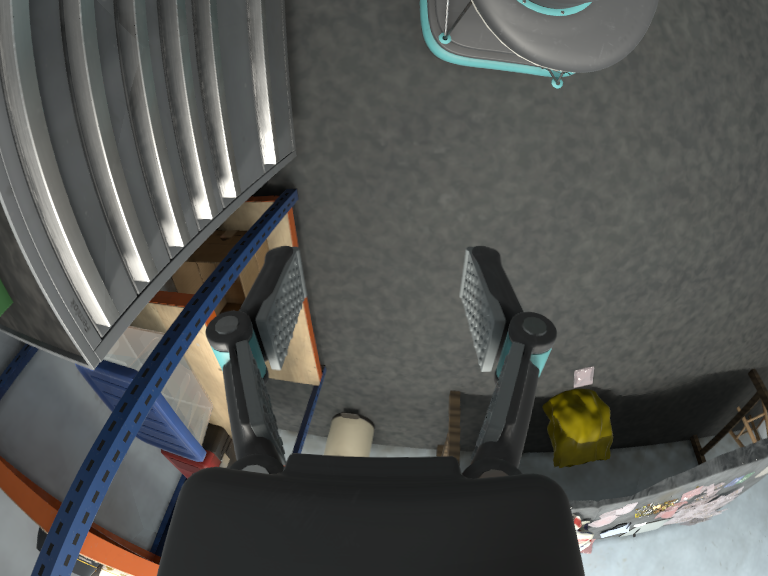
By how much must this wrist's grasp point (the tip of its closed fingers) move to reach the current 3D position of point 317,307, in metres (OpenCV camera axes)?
(-0.265, 0.079, 1.269)

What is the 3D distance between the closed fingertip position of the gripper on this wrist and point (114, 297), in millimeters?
453

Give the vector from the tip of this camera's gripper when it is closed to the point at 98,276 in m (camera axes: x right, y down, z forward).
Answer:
(-0.342, -0.013, 0.195)

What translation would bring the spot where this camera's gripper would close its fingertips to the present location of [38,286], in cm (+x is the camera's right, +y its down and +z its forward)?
(-41.9, -0.1, 15.0)

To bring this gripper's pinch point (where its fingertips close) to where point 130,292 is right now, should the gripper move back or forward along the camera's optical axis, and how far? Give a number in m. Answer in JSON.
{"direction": "forward", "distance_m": 0.290}

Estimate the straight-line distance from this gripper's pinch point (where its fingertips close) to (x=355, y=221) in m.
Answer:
1.04

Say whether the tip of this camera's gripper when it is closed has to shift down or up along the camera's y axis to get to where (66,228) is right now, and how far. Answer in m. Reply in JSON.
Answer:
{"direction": "up", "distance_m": 0.064}

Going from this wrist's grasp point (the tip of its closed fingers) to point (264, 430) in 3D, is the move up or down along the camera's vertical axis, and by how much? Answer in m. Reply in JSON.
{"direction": "down", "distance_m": 0.035}

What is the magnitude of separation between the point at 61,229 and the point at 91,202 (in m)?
0.08

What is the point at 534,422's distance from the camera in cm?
172.7

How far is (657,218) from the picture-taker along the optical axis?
957 millimetres

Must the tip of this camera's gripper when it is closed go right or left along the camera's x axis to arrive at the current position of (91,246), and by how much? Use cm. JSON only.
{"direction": "left", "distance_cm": 37.2}

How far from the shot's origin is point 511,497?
0.05m

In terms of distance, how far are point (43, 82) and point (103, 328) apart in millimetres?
323

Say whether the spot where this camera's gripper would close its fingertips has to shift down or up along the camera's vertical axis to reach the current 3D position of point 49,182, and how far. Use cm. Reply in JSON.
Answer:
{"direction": "up", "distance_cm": 10.8}

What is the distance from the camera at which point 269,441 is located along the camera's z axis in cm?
7.9

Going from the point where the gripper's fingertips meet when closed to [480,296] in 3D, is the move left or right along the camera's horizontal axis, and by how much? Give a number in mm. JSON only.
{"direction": "right", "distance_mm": 33}

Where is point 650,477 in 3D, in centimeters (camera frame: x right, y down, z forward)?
(176.1, 125.2, 164.8)

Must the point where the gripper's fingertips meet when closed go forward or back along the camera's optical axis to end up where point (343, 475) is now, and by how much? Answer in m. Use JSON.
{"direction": "back", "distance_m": 0.080}

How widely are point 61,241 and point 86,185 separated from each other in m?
0.09
